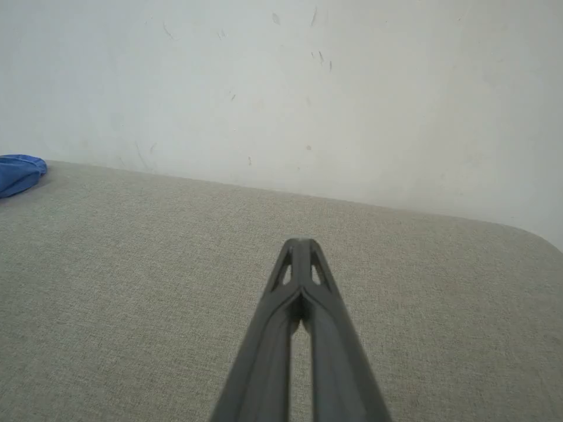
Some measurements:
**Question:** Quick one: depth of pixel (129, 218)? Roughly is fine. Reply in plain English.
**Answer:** Approximately 407 mm.

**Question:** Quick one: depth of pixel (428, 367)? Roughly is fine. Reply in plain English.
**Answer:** Approximately 228 mm.

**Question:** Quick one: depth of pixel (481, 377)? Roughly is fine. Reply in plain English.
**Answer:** Approximately 218 mm.

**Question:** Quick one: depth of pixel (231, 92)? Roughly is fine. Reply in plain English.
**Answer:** Approximately 575 mm.

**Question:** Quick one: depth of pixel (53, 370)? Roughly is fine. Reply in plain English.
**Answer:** Approximately 231 mm.

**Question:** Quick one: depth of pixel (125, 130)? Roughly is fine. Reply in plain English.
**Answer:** Approximately 685 mm.

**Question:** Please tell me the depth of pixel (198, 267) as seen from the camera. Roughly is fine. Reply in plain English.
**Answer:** Around 323 mm.

